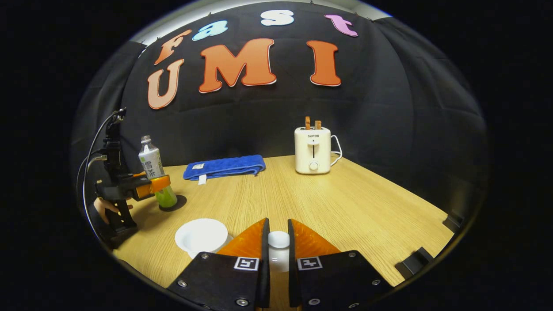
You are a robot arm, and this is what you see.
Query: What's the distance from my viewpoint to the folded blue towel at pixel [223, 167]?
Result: Around 59.0 cm
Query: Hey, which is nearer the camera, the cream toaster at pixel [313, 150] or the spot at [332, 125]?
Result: The cream toaster at pixel [313, 150]
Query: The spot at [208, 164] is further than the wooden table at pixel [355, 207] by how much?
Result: Around 35.6 cm
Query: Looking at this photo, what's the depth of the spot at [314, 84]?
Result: Around 62.8 cm
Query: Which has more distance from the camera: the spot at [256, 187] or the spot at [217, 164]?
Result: The spot at [217, 164]
